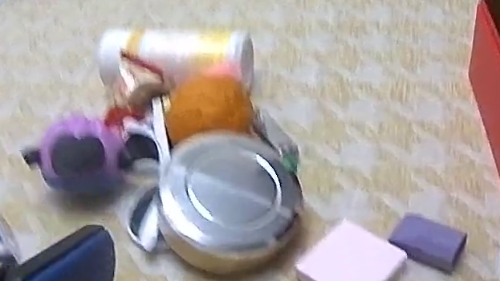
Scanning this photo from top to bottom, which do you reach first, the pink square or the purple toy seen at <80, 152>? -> The purple toy.
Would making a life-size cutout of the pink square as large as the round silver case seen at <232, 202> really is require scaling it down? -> No.
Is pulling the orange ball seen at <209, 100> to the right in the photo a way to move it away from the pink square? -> No.
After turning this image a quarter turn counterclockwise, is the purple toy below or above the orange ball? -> Below.
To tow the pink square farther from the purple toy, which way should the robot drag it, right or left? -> Right.
